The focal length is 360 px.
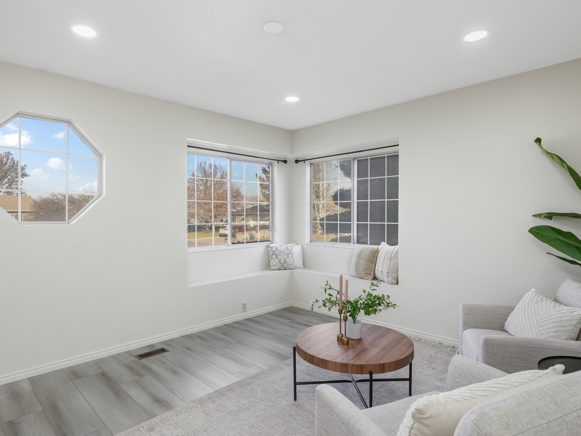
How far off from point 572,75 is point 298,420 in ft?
11.1

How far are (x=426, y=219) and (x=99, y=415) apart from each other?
3340 millimetres

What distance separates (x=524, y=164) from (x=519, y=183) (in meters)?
0.17

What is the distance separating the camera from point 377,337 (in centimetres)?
270

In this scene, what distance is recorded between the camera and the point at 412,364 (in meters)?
3.21

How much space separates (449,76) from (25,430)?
13.6ft

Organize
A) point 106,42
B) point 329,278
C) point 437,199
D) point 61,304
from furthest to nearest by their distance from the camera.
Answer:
point 329,278
point 437,199
point 61,304
point 106,42

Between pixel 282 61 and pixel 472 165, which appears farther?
pixel 472 165

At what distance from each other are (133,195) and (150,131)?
2.32 ft

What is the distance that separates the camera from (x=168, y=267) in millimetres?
3899

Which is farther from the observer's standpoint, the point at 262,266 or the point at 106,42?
the point at 262,266

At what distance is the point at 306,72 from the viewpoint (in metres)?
3.10

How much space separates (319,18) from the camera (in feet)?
7.43

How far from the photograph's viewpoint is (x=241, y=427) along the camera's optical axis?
2.26m

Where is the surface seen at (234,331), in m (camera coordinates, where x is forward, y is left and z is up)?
(4.13, 0.65, -1.30)

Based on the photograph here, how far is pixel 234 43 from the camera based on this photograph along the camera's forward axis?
8.50ft

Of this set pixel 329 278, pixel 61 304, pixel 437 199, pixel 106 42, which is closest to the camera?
pixel 106 42

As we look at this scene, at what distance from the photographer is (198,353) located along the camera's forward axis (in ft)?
11.3

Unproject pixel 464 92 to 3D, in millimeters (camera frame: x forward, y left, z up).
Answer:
(3532, -1700, 1232)

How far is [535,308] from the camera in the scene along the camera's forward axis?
2583 mm

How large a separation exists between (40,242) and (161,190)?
1.21 m

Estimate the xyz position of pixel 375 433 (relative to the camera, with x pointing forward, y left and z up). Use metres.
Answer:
(1.27, -0.30, -0.76)
